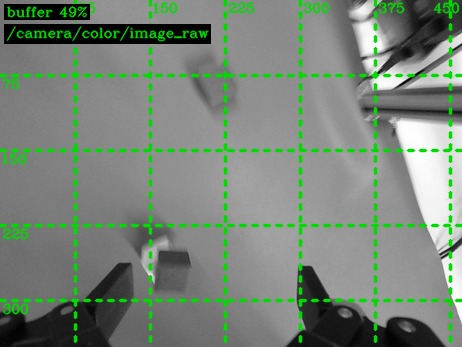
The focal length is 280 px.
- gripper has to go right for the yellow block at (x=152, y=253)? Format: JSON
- {"estimate": false}
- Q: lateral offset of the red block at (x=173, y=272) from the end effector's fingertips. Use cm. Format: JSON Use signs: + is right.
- {"right_cm": -8.0}
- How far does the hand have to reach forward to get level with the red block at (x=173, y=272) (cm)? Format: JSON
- {"estimate_cm": 25.0}
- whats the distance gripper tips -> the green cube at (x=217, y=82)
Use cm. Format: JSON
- {"estimate_cm": 32.8}
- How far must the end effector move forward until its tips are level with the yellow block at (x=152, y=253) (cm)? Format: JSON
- {"estimate_cm": 29.7}
